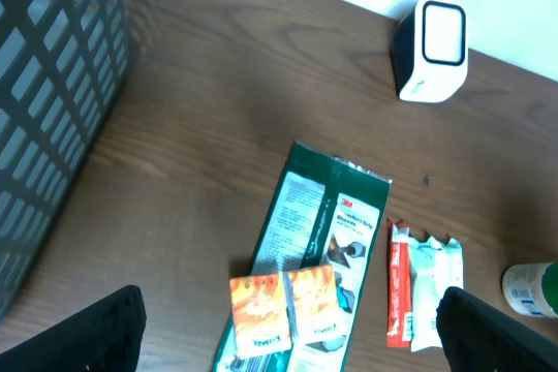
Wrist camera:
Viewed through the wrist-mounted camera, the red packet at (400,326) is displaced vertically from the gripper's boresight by 250 millimetres down.
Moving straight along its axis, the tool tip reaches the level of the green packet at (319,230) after 267 millimetres.
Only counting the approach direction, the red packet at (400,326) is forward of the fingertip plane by 212 millimetres.
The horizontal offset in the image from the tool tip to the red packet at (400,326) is 132 millimetres right.
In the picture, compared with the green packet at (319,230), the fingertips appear lower.
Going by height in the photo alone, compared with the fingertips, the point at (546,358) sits lower.
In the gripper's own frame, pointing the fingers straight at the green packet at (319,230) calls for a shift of 37 millimetres right and 152 millimetres down.
